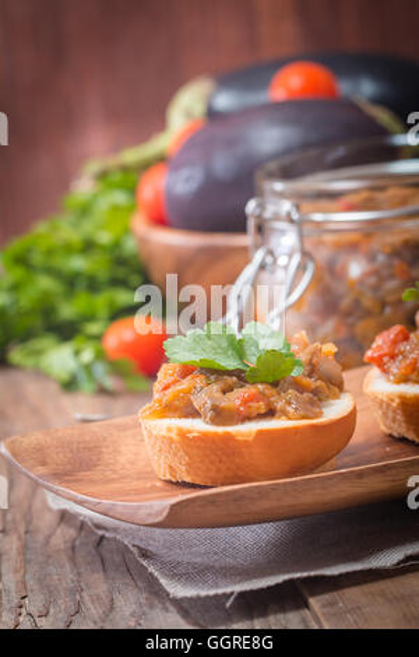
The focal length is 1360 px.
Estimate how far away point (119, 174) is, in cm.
94.2
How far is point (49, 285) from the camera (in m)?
0.821
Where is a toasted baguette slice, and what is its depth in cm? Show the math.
Location: (246, 446)
Edges: (151, 457), (352, 432)
Span in pixels = √((352 - 151)² + (457 - 432)²) = 203 px
Real span ≈ 7.7 cm
Depth = focal length × real span / span in pixels = 1360 × 7.7 / 203 = 51.6 cm
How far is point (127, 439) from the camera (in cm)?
56.1
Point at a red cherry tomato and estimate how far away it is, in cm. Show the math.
Location: (303, 81)
Edges: (270, 84), (337, 81)
Span in pixels = √((337 - 270)² + (84 - 81)²) = 67 px
Real span ≈ 4.1 cm
Depth = focal length × real span / span in pixels = 1360 × 4.1 / 67 = 83.2 cm
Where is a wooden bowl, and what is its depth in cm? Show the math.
Location: (189, 253)
Edges: (137, 243), (245, 264)
Span in pixels = √((245 - 137)² + (264 - 243)²) = 110 px
Real span ≈ 6.0 cm
Depth = focal length × real span / span in pixels = 1360 × 6.0 / 110 = 74.2 cm
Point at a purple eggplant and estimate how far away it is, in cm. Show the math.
Location: (249, 147)
Edges: (168, 203), (352, 102)
Span in pixels = √((352 - 168)² + (203 - 102)²) = 210 px
Real span ≈ 11.7 cm
Depth = focal length × real span / span in pixels = 1360 × 11.7 / 210 = 75.8 cm
